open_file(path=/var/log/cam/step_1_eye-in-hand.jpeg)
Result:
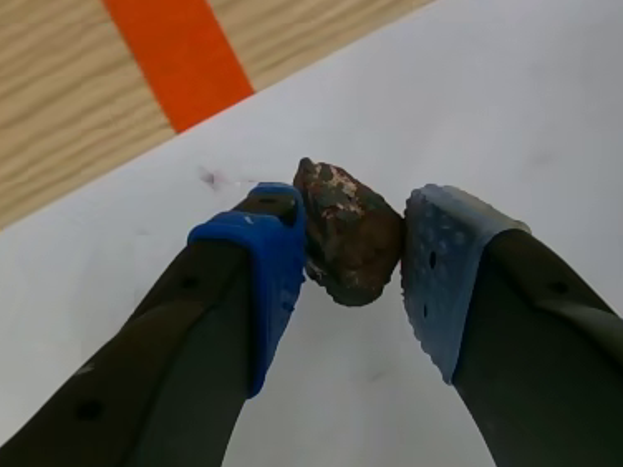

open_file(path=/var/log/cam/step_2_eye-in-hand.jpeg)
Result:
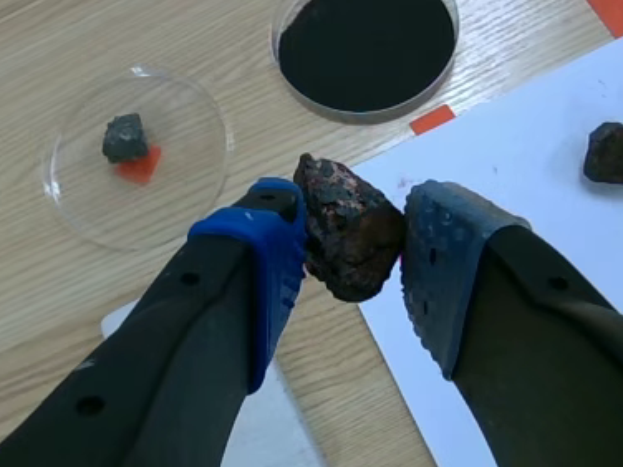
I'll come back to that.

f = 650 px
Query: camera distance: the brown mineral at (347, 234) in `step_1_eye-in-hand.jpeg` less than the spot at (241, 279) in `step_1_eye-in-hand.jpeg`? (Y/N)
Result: N
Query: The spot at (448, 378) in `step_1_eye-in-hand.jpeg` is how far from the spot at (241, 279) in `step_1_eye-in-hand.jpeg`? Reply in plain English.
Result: The distance separating the spot at (241, 279) in `step_1_eye-in-hand.jpeg` and the spot at (448, 378) in `step_1_eye-in-hand.jpeg` is roughly 2.0 inches.
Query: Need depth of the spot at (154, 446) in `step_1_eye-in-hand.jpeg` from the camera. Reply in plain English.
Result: The distance between the camera and the spot at (154, 446) in `step_1_eye-in-hand.jpeg` comes out to 3.1 inches.
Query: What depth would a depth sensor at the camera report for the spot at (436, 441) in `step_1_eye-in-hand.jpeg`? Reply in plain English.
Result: The spot at (436, 441) in `step_1_eye-in-hand.jpeg` appears at a camera distance of 6.6 inches.
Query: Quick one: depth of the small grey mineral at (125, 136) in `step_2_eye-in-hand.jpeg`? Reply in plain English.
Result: Along the camera's viewing axis, the small grey mineral at (125, 136) in `step_2_eye-in-hand.jpeg` is 11.4 inches out.
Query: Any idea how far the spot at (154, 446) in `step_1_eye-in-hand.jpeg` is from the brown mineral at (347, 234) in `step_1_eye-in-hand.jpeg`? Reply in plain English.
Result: The segment joining the spot at (154, 446) in `step_1_eye-in-hand.jpeg` and the brown mineral at (347, 234) in `step_1_eye-in-hand.jpeg` has a length of 2.9 inches.
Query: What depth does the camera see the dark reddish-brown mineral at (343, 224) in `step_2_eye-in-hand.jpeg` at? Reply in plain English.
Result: The photo places the dark reddish-brown mineral at (343, 224) in `step_2_eye-in-hand.jpeg` at a depth of 5.6 inches.
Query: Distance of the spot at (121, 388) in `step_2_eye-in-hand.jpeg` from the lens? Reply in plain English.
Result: The range from the camera to the spot at (121, 388) in `step_2_eye-in-hand.jpeg` is 3.1 inches.
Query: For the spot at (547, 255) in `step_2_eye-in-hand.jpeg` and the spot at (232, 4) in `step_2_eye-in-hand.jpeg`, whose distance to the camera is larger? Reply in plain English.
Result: Between the spot at (547, 255) in `step_2_eye-in-hand.jpeg` and the spot at (232, 4) in `step_2_eye-in-hand.jpeg`, the object deeper in the scene is the spot at (232, 4) in `step_2_eye-in-hand.jpeg`.
